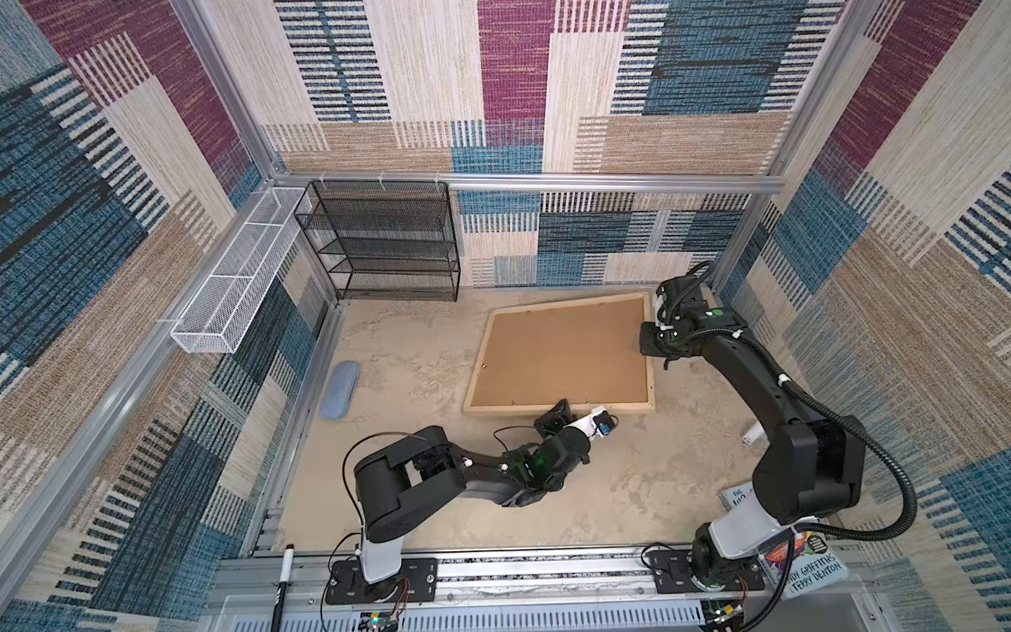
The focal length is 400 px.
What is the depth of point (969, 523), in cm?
58.8
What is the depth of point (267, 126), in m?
0.870
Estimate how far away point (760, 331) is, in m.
1.071
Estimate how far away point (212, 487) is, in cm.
75.9
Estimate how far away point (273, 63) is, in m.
0.781
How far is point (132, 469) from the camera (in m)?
0.601
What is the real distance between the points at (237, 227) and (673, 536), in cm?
108.0
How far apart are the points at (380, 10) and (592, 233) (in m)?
0.696
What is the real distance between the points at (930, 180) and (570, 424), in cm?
69.8
